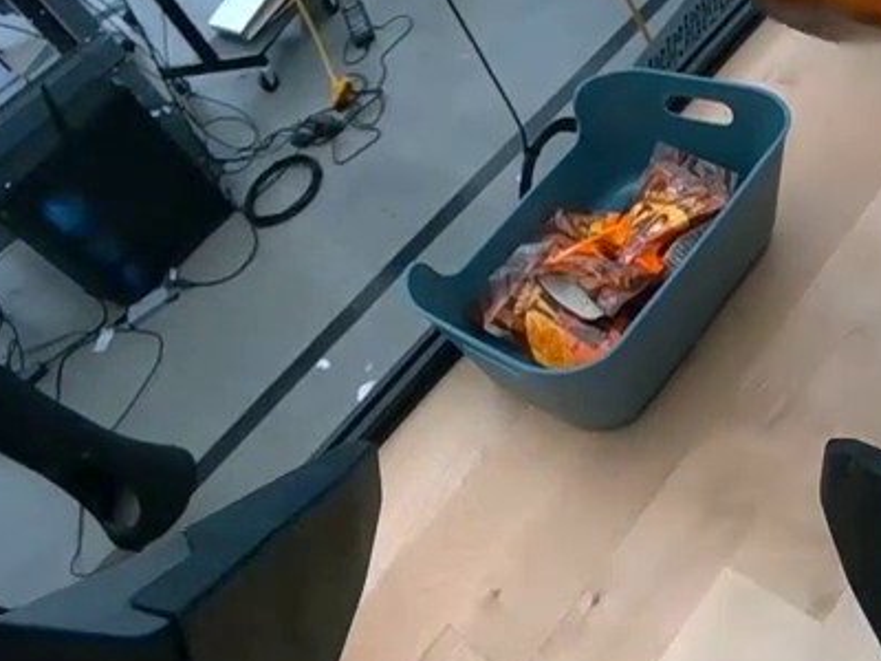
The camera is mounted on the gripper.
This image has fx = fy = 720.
[request] How much more forward travel do the fingers need to be level with the blue bin at <597, 395>? Answer in a sentence.
[reply] Measured along the approach axis, the fingertips are short of the blue bin at <597, 395> by 8.7in.
[request] In this wrist-cam shot, is the blue bin at <597, 395> on the left or the right side of the fingers? Answer in a sentence.
[reply] The blue bin at <597, 395> lies to the gripper's right.
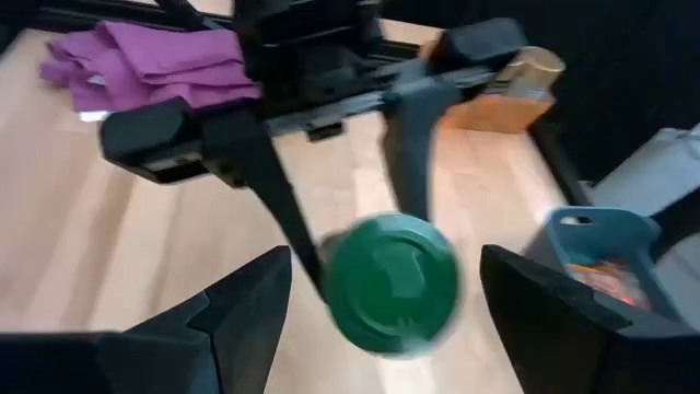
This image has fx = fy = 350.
[request] How much more forward travel do the fingers need to be level with the teal bin at <588, 234>? Answer in a sentence.
[reply] Measured along the approach axis, the fingertips are short of the teal bin at <588, 234> by 10.4in.
[request] In this wrist-cam shot, is the teal bin at <588, 234> on the left or the right side of the fingers? Answer in a sentence.
[reply] The teal bin at <588, 234> lies to the gripper's right.
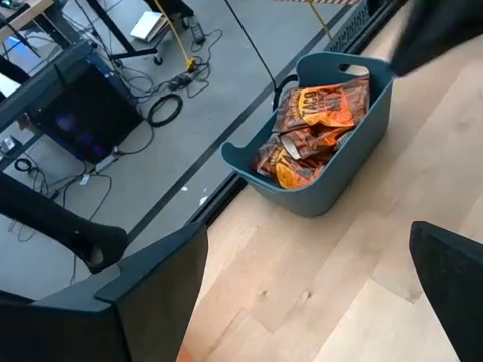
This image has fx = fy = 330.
[request] How much more forward travel do the fingers need to be level with the blue bin at <309, 200>? Answer in a sentence.
[reply] Measured along the approach axis, the fingertips are short of the blue bin at <309, 200> by 8.7in.
[request] In this wrist-cam shot, is the blue bin at <309, 200> on the left or the right side of the fingers? Answer in a sentence.
[reply] The blue bin at <309, 200> lies to the gripper's right.
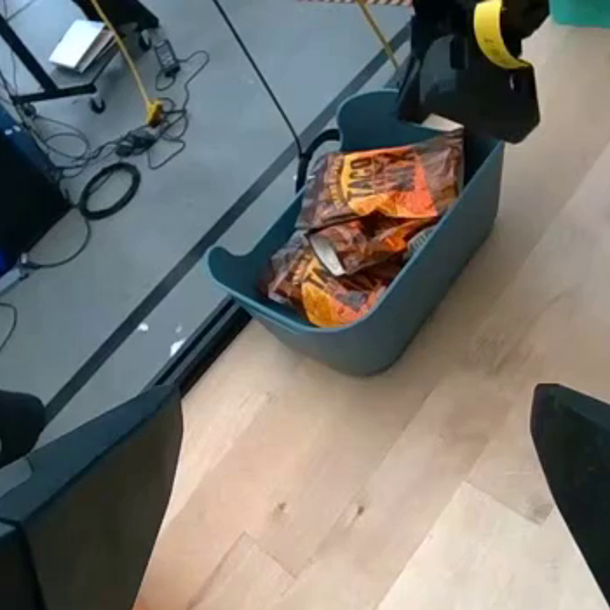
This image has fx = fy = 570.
[request] How much more forward travel do the fingers need to be level with the blue bin at <358, 347>? Answer in a sentence.
[reply] Measured along the approach axis, the fingertips are short of the blue bin at <358, 347> by 8.7in.
[request] In this wrist-cam shot, is the blue bin at <358, 347> on the left or the right side of the fingers? Answer in a sentence.
[reply] The blue bin at <358, 347> lies to the gripper's right.
